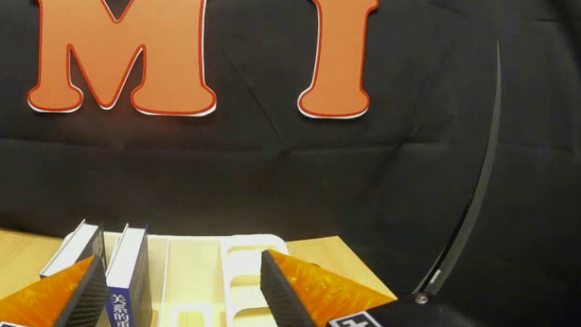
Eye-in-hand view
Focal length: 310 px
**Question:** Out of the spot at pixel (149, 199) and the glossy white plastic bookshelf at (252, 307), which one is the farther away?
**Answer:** Farther: the spot at pixel (149, 199)

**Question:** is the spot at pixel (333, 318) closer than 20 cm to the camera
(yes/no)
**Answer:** yes

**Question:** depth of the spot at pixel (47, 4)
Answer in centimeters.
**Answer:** 30.7 cm or so.

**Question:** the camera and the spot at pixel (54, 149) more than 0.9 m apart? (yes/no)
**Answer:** no

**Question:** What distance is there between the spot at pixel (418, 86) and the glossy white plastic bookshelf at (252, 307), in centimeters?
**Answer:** 56.7 cm

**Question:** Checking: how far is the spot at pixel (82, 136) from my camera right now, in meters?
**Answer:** 0.436 m, roughly.

